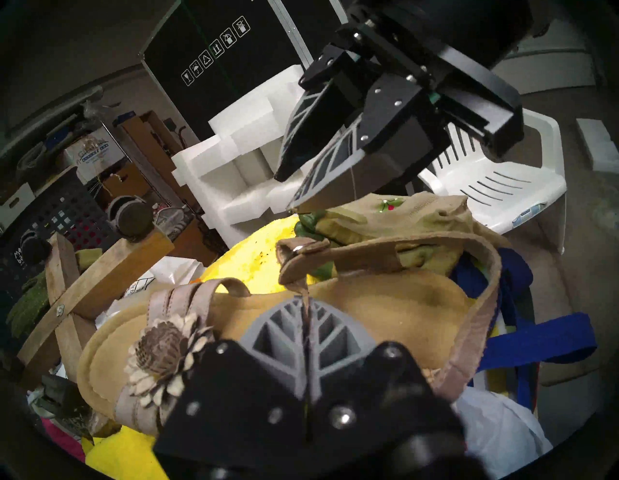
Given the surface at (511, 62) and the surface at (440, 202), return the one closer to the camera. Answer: the surface at (440, 202)
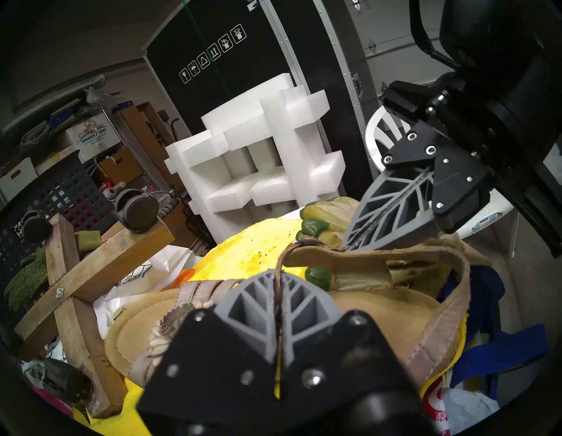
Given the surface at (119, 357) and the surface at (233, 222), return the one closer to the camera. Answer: the surface at (119, 357)
